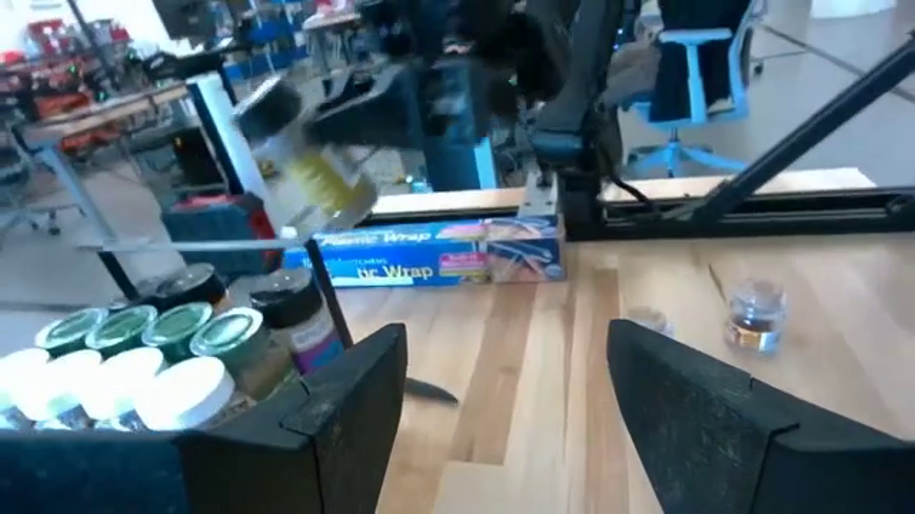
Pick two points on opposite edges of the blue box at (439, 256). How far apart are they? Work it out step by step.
Actual span ≈ 7.4 cm
Edge pixels: (438, 223), (440, 284)
Span in pixels = sqrt((440 - 438)^2 + (284 - 223)^2) = 61 px
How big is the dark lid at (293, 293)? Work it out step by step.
Actual span ≈ 3.8 cm
Edge pixels: (260, 310), (315, 283)
Span in pixels = sqrt((315 - 260)^2 + (310 - 283)^2) = 61 px
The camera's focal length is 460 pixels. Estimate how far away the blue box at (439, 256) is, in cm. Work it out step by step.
Depth = focal length * actual span / span in pixels = 460 * 7.4 / 61 = 55.8 cm
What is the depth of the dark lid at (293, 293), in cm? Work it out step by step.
Depth = focal length * actual span / span in pixels = 460 * 3.8 / 61 = 28.7 cm
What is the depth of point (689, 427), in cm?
7.4
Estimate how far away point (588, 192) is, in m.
0.561
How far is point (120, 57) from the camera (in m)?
3.442
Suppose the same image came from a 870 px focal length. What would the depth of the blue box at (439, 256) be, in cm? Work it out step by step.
Depth = focal length * actual span / span in pixels = 870 * 7.4 / 61 = 105.5 cm
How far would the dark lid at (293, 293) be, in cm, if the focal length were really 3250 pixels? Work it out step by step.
Depth = focal length * actual span / span in pixels = 3250 * 3.8 / 61 = 202.5 cm
